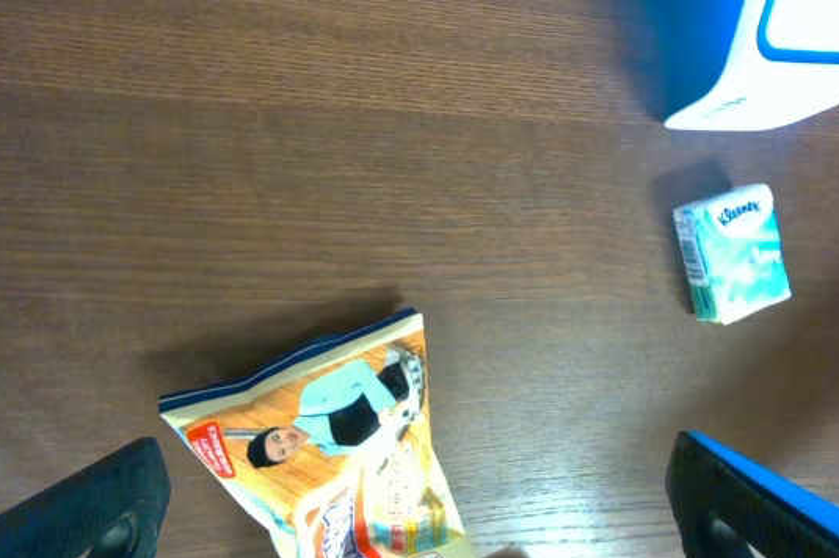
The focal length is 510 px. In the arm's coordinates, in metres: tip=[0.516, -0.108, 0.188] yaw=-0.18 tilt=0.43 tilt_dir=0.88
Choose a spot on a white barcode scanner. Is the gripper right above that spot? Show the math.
White barcode scanner: pixel (802, 46)
Spot straight below the gripper: (344, 313)
Gap right in the image ≈ 0.219 m
Gap up in the image ≈ 0.139 m
Image right, in the arm's axes = (cos(yaw), sin(yaw)) = (cos(-0.18), sin(-0.18)) = (0.984, -0.179)
Image up, in the arm's axes = (-sin(yaw), cos(yaw)) = (0.179, 0.984)
Move = gap right × image right + gap up × image up = 0.219 × (0.984, -0.179) + 0.139 × (0.179, 0.984) = (0.240, 0.098) m
Target = tip + move = (0.516, -0.108) + (0.240, 0.098) = (0.756, -0.010) m
Distance to move = √(0.240² + 0.098²) = 0.259 m
Lined up (within 0.02 m)? 0.259 ≥ 0.02, so no
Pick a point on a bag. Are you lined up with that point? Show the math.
Bag: pixel (306, 433)
Spot straight below the gripper: (344, 313)
Gap right in the image ≈ -0.021 m
Gap up in the image ≈ -0.052 m
Image right, in the arm's axes = (cos(yaw), sin(yaw)) = (cos(-0.18), sin(-0.18)) = (0.984, -0.179)
Image up, in the arm's axes = (-sin(yaw), cos(yaw)) = (0.179, 0.984)
Move = gap right × image right + gap up × image up = -0.021 × (0.984, -0.179) + (-0.052) × (0.179, 0.984) = (-0.030, -0.047) m
Target = tip + move = (0.516, -0.108) + (-0.030, -0.047) = (0.486, -0.155) m
Distance to move = √((-0.030)² + (-0.047)²) = 0.056 m
Lined up (within 0.02 m)? 0.056 ≥ 0.02, so no
